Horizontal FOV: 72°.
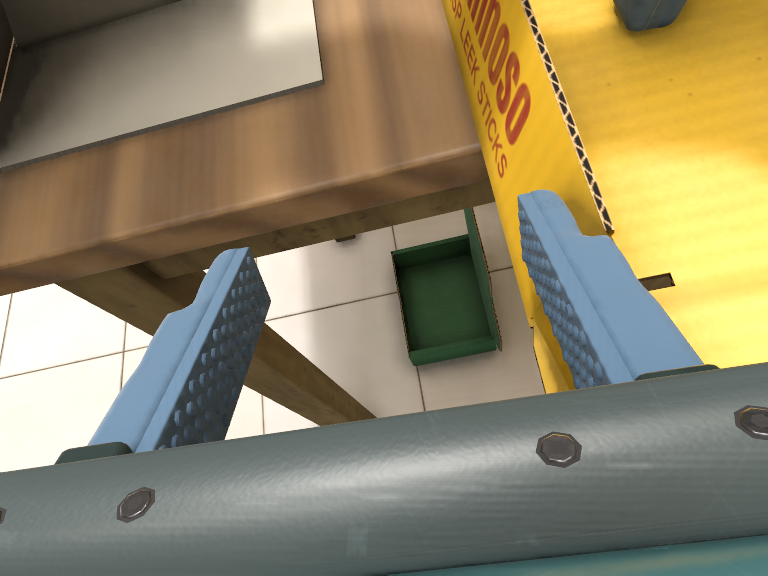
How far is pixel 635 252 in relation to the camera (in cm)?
17.2

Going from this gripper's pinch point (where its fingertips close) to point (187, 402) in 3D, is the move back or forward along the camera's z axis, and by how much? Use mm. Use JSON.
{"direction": "back", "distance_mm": 48}

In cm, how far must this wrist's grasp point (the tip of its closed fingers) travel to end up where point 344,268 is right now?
92.5

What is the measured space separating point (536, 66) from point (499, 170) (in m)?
0.040

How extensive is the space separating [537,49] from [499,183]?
4.7 centimetres

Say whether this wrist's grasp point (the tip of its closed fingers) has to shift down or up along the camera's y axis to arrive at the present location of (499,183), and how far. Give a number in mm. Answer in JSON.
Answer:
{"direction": "up", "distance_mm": 26}

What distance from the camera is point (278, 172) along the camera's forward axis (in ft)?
0.723

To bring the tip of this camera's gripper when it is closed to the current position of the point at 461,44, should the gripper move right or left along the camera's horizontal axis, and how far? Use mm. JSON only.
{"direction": "right", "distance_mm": 31}

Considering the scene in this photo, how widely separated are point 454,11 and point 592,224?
138 mm

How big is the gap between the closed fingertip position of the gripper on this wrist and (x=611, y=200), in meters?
0.085

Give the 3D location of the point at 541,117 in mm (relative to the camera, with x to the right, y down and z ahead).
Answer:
(45, -49, 152)

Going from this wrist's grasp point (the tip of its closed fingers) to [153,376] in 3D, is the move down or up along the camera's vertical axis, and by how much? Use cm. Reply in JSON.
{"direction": "down", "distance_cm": 2.9}

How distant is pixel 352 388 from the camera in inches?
38.14

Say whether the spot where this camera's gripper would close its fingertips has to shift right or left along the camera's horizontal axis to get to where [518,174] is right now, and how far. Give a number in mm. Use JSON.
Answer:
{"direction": "right", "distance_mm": 43}

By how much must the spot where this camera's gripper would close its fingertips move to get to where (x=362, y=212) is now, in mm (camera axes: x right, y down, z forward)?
(-12, -30, 134)

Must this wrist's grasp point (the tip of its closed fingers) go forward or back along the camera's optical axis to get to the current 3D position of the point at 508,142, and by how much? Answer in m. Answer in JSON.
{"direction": "forward", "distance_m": 0.024}

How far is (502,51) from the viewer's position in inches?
6.91

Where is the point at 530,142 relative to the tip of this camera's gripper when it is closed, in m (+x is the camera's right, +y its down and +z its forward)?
(0.044, -0.033, 0.007)

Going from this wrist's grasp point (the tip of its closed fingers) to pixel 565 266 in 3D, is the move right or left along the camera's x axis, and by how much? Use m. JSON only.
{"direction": "right", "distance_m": 0.037}

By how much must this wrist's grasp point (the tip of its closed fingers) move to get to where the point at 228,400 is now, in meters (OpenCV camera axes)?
(-0.036, 0.036, -0.032)
